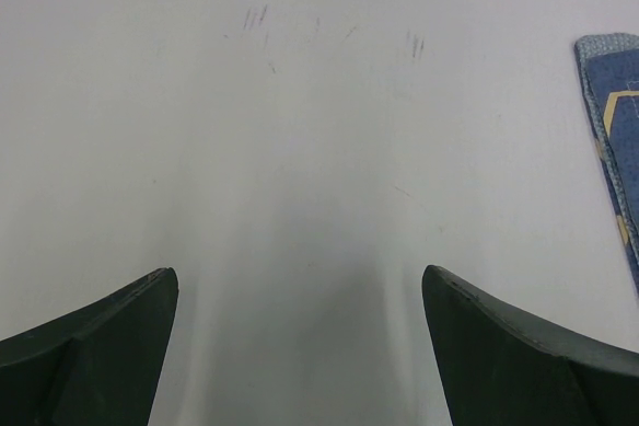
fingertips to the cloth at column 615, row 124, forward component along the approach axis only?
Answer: About 0.09m, forward only.
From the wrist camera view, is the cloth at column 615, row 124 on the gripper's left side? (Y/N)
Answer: N
